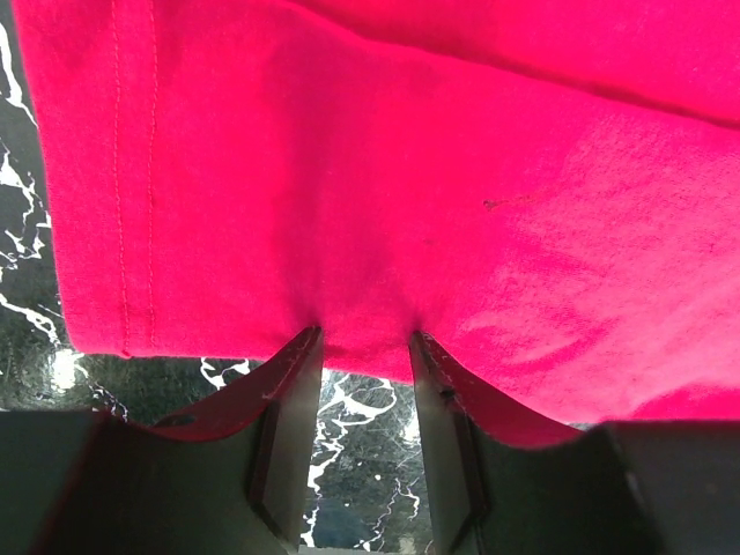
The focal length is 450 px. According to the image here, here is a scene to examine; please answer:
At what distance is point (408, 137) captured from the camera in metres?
0.112

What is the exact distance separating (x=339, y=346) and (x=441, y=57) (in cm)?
9.1

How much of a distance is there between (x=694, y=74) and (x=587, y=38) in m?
0.029

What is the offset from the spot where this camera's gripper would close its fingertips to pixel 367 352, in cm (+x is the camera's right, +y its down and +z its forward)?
(0.0, 0.4, 0.2)

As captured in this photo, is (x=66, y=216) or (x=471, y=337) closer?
(x=66, y=216)

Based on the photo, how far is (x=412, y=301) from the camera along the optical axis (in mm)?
140

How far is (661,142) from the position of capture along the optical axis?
116 millimetres

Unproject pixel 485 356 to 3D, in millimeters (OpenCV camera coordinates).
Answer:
(39, 26, 155)

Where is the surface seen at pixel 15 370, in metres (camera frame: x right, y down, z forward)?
(-0.126, 0.031, 0.158)

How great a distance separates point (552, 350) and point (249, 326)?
4.05 inches

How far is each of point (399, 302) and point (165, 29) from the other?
0.299 feet

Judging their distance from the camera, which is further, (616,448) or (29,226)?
(29,226)

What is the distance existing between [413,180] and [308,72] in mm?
37

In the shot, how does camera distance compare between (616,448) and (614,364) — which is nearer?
(616,448)

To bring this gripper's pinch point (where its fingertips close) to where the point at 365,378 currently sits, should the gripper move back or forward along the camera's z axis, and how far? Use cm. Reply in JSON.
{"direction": "forward", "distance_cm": 2.0}

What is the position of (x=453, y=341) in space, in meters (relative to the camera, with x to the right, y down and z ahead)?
(0.027, 0.020, 0.151)

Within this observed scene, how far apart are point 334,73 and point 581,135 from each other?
6.3 cm

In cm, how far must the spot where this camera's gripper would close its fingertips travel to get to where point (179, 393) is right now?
7.7

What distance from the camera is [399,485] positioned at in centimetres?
22.0

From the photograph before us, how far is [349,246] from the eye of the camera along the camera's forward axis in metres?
0.128

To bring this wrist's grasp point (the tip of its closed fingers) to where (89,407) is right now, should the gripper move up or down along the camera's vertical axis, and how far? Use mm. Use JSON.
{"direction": "down", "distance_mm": 29}

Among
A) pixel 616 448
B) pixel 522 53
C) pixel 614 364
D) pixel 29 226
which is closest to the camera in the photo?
pixel 616 448

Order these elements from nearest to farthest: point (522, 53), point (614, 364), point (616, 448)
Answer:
point (616, 448)
point (522, 53)
point (614, 364)

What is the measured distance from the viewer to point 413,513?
239mm

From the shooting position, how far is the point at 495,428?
7.0cm

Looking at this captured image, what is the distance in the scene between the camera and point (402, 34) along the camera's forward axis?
99mm

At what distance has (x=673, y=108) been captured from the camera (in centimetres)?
11.2
